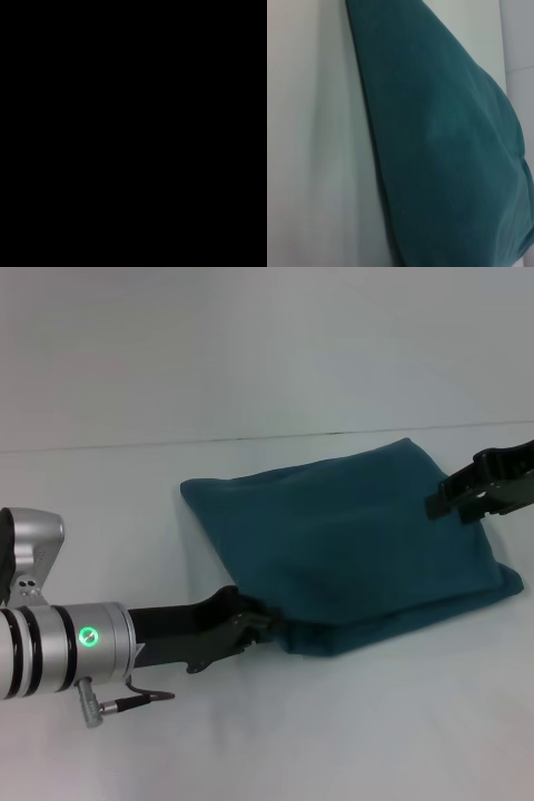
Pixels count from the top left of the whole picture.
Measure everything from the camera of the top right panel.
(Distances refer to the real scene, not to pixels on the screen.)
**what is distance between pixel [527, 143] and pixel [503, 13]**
About 34.7 cm

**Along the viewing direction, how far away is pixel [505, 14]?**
About 86.6 cm

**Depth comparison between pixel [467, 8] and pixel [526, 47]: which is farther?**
Pixel [526, 47]

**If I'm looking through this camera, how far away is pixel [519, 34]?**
About 82.8 cm

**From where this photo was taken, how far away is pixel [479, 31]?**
About 58.6 cm

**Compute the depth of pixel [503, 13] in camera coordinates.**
About 86.9 cm

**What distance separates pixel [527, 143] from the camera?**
About 73.8 cm

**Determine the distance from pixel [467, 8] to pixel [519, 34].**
About 35.3 cm

